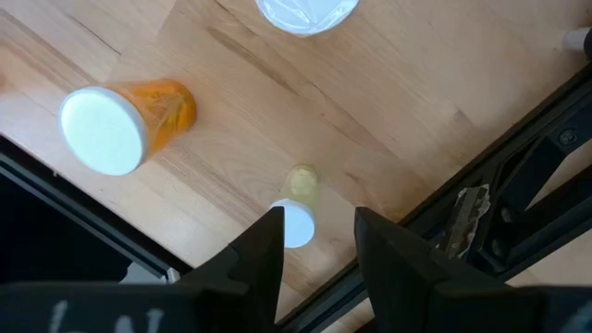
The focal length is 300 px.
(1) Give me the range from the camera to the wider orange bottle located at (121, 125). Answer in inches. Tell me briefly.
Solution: Approximately 5.5 in.
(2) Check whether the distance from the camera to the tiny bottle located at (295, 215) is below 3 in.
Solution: no
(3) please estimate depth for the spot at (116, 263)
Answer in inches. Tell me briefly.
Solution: Around 10.4 in.
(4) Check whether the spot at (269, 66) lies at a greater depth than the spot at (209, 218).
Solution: no
